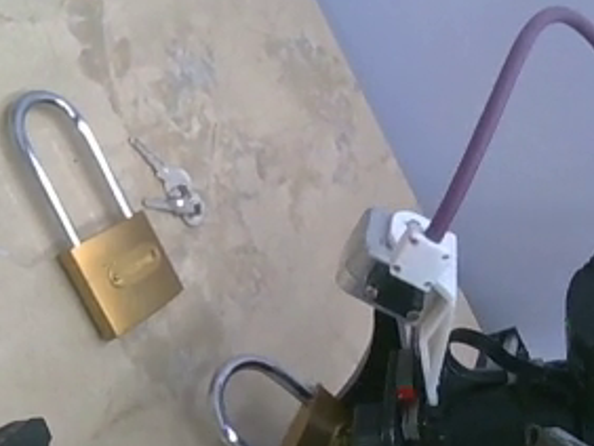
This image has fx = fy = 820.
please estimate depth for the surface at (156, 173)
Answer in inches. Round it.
18 inches

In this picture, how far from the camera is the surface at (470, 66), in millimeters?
728 millimeters

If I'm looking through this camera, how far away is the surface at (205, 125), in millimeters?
504 millimeters

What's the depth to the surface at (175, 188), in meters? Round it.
0.46 meters

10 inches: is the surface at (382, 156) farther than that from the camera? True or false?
True

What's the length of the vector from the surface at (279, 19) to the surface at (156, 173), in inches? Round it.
9 inches

